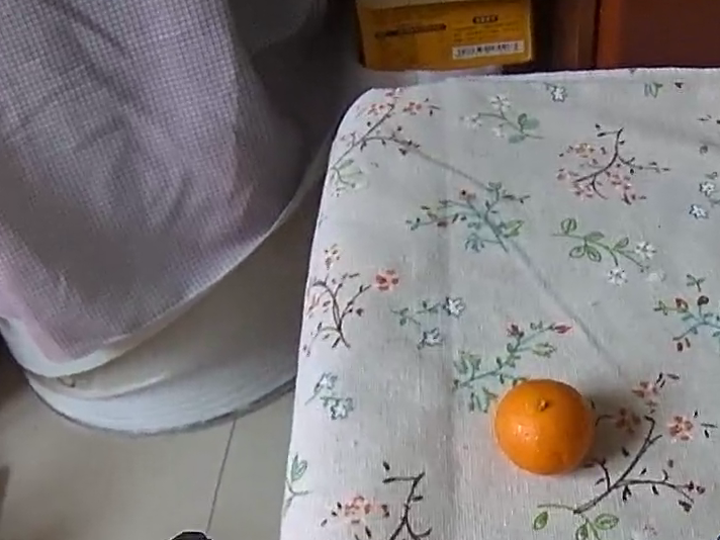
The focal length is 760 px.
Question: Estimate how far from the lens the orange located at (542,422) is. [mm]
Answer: Close to 246 mm.

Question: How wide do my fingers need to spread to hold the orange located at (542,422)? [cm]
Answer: 3.3 cm or so.

